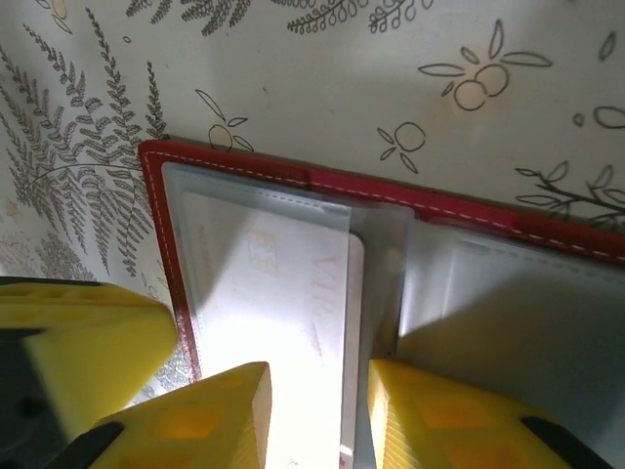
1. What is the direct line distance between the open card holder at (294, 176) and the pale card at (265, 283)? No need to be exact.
3 centimeters
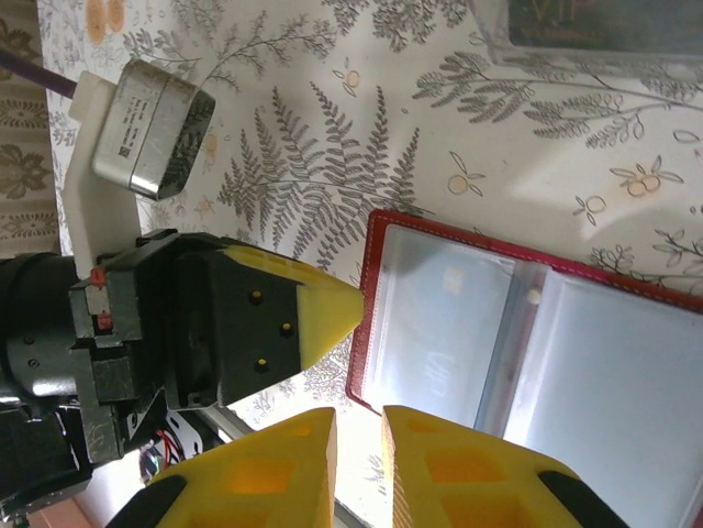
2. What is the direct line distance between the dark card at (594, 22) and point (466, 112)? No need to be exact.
5 centimeters
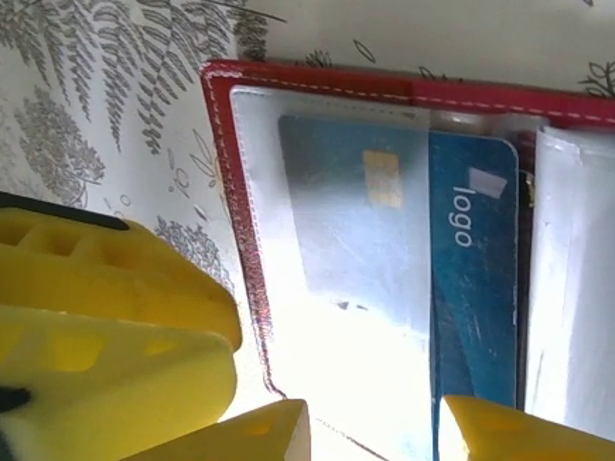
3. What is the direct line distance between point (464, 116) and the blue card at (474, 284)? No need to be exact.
3 centimeters
